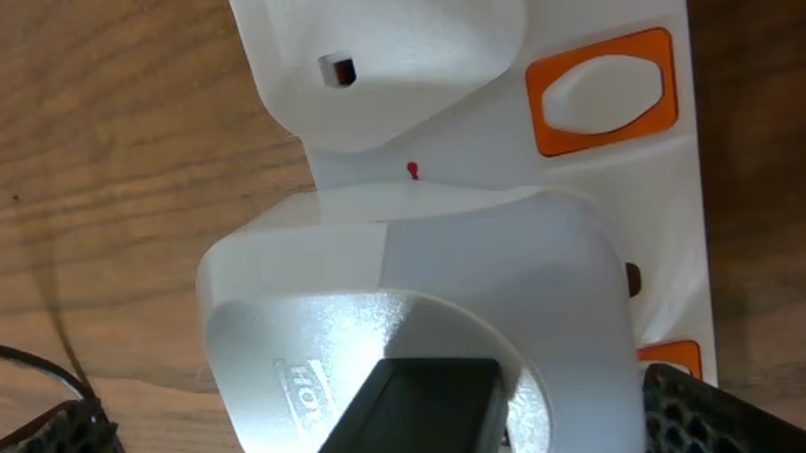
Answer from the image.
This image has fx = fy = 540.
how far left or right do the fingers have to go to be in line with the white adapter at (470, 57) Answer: Right 1.9 centimetres
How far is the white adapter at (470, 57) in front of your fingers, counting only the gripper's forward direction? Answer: About 1.4 centimetres
